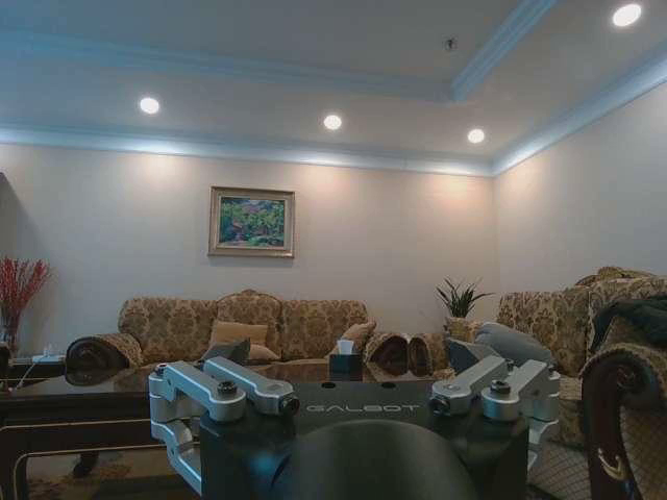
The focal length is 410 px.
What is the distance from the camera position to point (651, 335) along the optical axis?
1.340 meters

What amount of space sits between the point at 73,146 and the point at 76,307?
145.6cm

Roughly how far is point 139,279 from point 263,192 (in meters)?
1.365

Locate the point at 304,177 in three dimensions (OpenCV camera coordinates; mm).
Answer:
(-232, -754, 4071)

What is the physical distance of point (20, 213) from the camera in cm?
345.7

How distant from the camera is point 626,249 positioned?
2884 mm

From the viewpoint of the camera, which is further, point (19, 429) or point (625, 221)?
point (625, 221)

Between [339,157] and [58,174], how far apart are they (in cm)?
257.7

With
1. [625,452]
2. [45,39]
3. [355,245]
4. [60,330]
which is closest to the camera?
[625,452]

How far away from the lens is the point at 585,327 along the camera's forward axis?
2215 millimetres

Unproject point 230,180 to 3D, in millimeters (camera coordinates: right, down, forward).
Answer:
(-931, -695, 3907)

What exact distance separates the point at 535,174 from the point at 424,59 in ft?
5.550

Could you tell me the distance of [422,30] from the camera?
2.696m

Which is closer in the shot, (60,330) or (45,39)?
(45,39)

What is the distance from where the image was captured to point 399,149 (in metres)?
4.302

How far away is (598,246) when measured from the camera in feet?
10.268

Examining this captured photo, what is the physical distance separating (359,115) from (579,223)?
2067 mm

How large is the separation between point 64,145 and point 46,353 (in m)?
1.986

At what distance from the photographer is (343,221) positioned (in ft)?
13.371

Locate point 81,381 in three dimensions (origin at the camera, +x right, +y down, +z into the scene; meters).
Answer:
(-1.045, 0.546, 1.719)

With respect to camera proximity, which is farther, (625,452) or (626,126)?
(626,126)

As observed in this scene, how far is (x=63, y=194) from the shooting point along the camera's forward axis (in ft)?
11.680

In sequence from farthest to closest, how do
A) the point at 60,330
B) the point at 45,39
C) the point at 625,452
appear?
1. the point at 60,330
2. the point at 45,39
3. the point at 625,452
